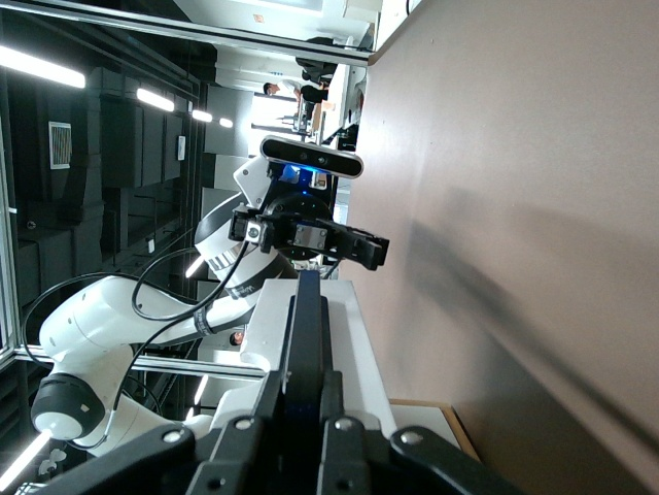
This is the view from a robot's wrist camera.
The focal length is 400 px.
Prompt: Would point (612, 444) be farther from the viewpoint than point (419, 398)? Return JSON.
Response: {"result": false}

Prompt: Would point (532, 265) be farther from the viewpoint than point (422, 337)? Return JSON.
Response: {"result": false}

Prompt: Would point (349, 59) be farther from the viewpoint than point (378, 394)? Return JSON.
Response: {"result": true}

Prompt: What is the distance between the camera and point (498, 260)? Give it in m. Return JSON.
Response: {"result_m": 0.373}

Prompt: Distance between point (532, 265) and point (419, 398) please
Give it in m. Return JSON.
Response: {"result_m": 0.292}

Prompt: How distant is point (612, 444) from point (422, 337)? Give it in m. Return JSON.
Response: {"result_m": 0.333}

